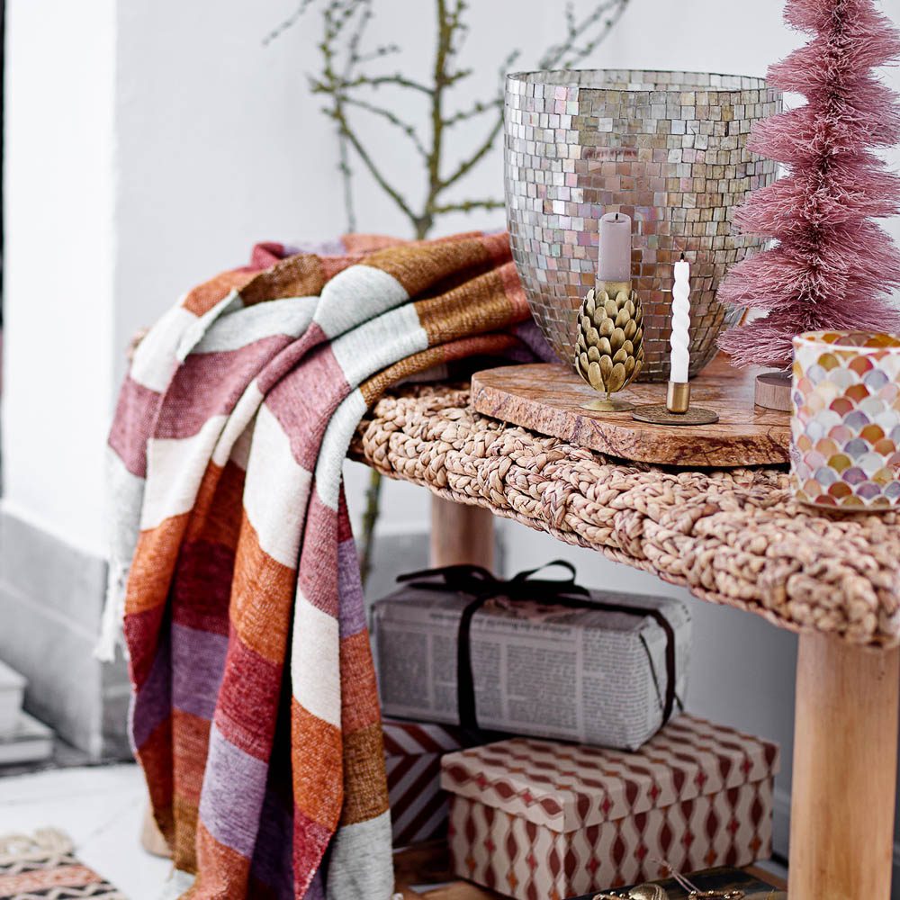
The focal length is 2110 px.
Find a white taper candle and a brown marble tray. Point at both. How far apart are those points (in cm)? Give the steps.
White taper candle: pixel (680, 323), depth ≈ 175.3 cm
Brown marble tray: pixel (634, 437), depth ≈ 170.4 cm
Gap across the image ≈ 10.5 cm
Depth gap = 175.3 − 170.4 = 4.9 cm
Straight-line distance = √(gap across the image² + depth gap²) = √(10.5² + 4.9²) = 11.6 cm
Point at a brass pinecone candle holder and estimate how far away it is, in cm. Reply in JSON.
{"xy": [609, 342], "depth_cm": 178.8}
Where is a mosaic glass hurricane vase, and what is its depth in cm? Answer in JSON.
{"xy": [636, 177], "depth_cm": 186.9}
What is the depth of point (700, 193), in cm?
187.0
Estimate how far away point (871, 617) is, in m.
1.441
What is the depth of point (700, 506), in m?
1.589
